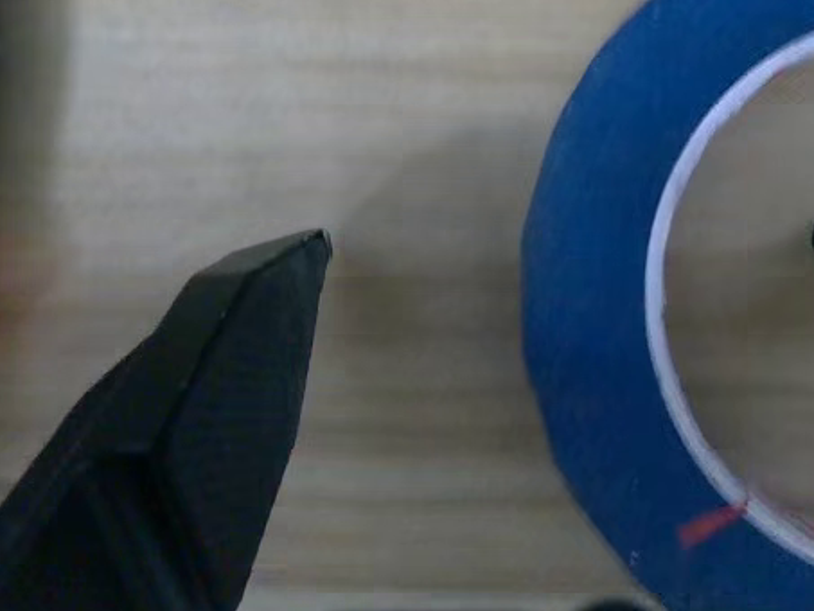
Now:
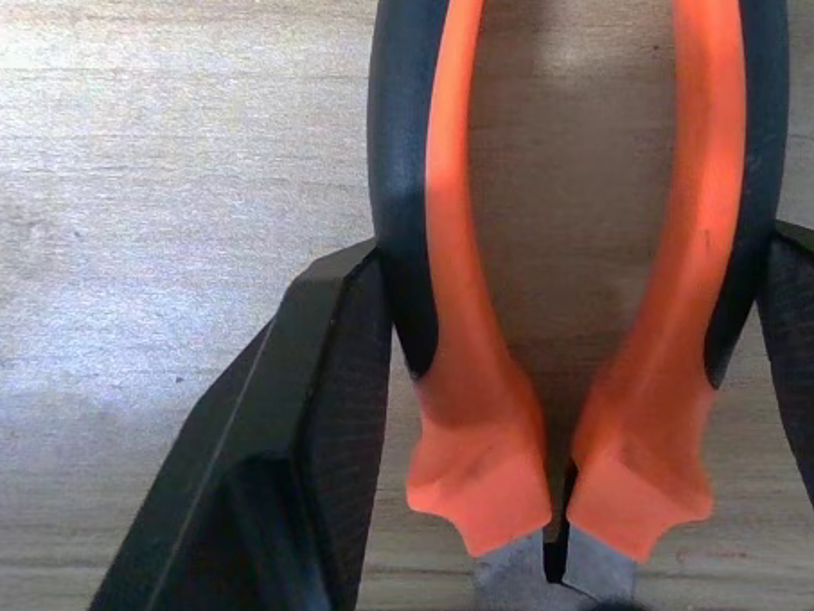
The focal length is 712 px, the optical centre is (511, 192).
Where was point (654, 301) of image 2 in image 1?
out of view
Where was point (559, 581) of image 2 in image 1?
out of view
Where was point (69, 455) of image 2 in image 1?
out of view
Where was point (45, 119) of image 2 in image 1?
out of view
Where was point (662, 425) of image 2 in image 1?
out of view
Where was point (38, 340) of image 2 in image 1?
out of view
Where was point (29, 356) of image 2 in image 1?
out of view
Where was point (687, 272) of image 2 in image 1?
out of view
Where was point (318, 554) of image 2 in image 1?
on the gripper
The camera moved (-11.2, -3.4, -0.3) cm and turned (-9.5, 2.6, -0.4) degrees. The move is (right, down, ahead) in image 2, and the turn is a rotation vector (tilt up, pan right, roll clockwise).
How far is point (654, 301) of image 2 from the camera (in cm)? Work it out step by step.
Same point in image 1: out of view, so can't triangulate
Depth ≈ 8.9 cm
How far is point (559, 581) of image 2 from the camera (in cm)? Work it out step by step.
Same point in image 1: out of view, so can't triangulate
Depth ≈ 10.3 cm
